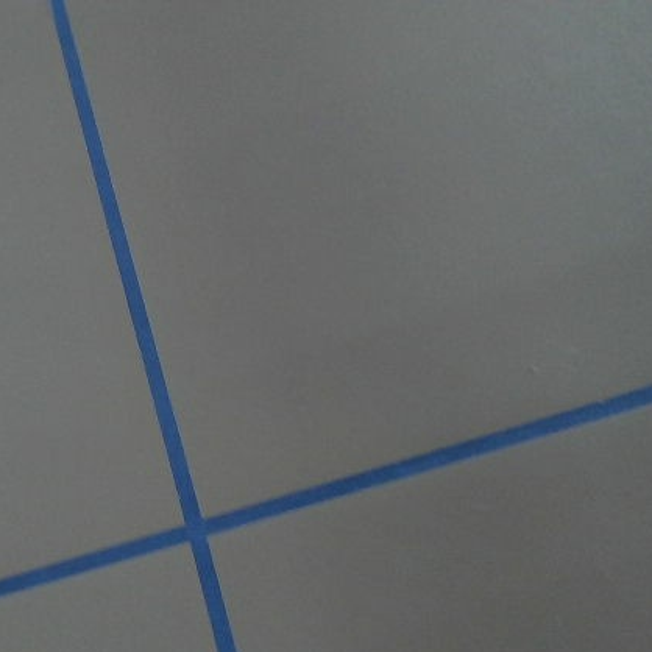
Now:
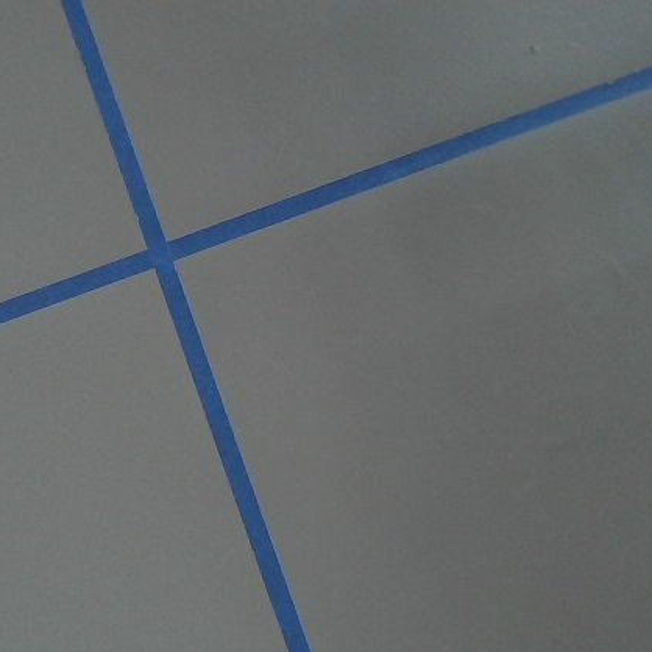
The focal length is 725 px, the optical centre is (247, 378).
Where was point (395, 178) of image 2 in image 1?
[405, 476]
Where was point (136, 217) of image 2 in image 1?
[177, 494]
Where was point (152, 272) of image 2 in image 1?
[187, 543]
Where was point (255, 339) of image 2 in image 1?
[274, 614]
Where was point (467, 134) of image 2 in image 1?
[470, 441]
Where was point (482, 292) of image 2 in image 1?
[482, 586]
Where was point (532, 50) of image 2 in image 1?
[530, 369]
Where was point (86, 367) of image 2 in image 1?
[123, 627]
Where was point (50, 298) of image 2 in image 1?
[98, 562]
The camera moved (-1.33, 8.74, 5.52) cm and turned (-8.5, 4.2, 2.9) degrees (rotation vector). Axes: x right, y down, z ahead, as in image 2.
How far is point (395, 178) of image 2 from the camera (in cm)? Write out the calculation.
In image 1: (405, 476)
Lens distortion: small
Without the rotation = (405, 476) rotated by (8.5, -4.2, -2.9) degrees = (351, 361)
Parallax in y = 361 - 178 = 183 px
Pixels from centre = 361 - 378 = -17 px
Depth = (focal length * move down - pixels from centre * move ahead) / parallax = (725 * 8.74 - (-17) * 5.52) / 183 = (6336.5 - (-93.84)) / 183 = 6430.34 / 183 = 35.1 cm
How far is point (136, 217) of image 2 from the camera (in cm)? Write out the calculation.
In image 1: (177, 494)
Lens distortion: small
Without the rotation = (177, 494) rotated by (8.5, -4.2, -2.9) degrees = (127, 391)
Parallax in y = 391 - 217 = 174 px
Pixels from centre = 391 - 378 = 13 px
Depth = (focal length * move down - pixels from centre * move ahead) / parallax = (725 * 8.74 - 13 * 5.52) / 174 = (6336.5 - 71.76) / 174 = 6264.74 / 174 = 36.0 cm
